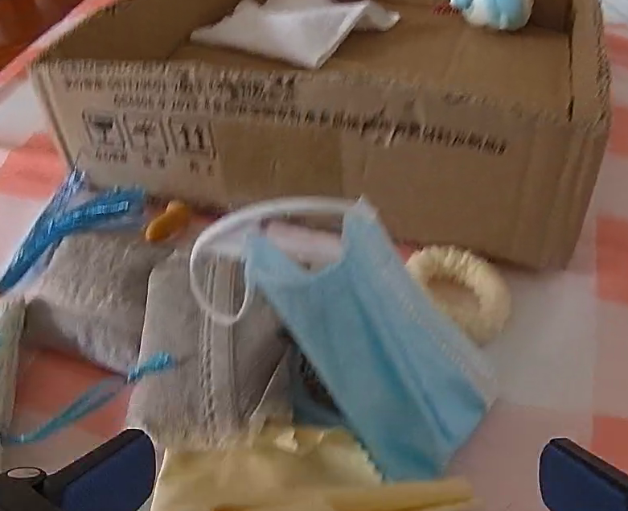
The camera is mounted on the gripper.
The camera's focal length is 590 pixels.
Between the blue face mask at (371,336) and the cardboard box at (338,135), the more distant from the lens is the cardboard box.
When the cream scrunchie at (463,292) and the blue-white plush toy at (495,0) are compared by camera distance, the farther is the blue-white plush toy.
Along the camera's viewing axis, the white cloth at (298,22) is 343 millimeters out.
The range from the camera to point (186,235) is 274 millimeters.
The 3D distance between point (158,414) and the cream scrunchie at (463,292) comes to 129 millimeters.
